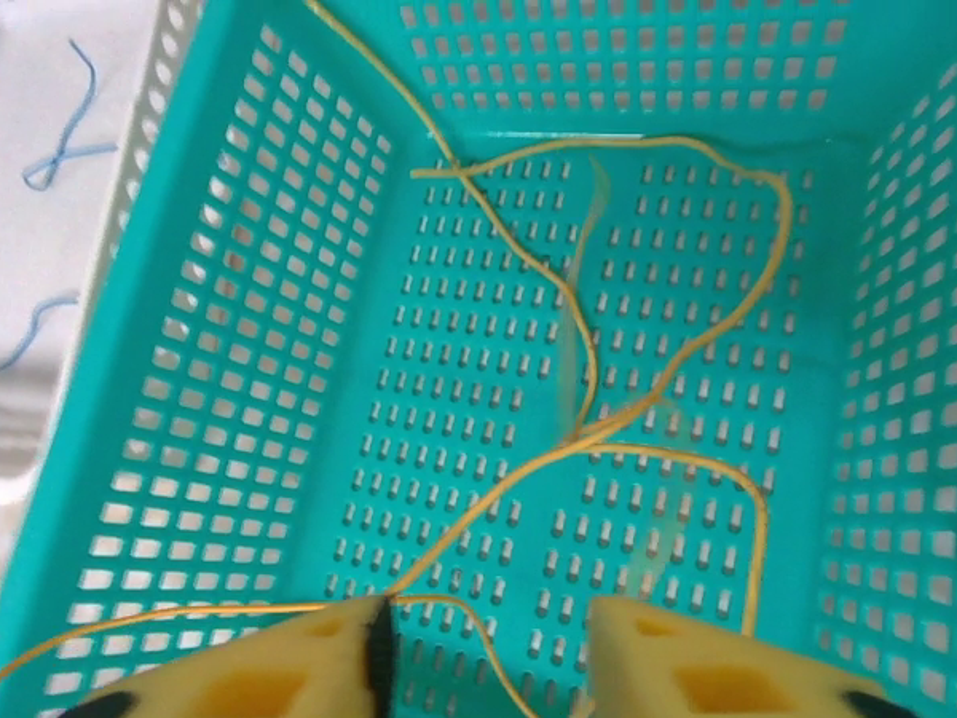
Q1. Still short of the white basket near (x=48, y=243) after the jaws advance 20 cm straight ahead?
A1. Yes.

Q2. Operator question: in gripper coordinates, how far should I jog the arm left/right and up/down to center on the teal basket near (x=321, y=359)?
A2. Move the gripper 7.2 cm left and 3.5 cm down.

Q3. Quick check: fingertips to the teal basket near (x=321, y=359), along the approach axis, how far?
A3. 18.3 cm more.

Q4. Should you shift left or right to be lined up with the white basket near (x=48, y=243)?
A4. For the white basket near (x=48, y=243), it's left.

